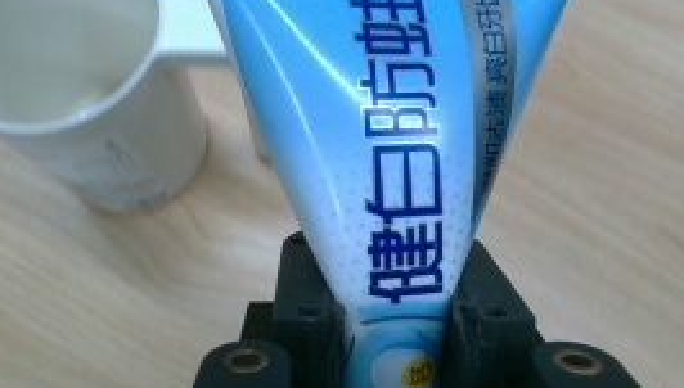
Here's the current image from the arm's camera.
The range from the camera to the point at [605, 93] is 29.0 centimetres.
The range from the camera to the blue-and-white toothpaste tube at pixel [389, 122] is 7.7 centimetres.
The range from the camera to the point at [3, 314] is 23.9 centimetres.
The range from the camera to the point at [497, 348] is 7.4 centimetres.
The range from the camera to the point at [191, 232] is 25.4 centimetres.
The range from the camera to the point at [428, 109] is 7.8 centimetres.
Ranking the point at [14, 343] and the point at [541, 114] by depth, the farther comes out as the point at [541, 114].
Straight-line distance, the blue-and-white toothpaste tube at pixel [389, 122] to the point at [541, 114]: 22.8 centimetres.
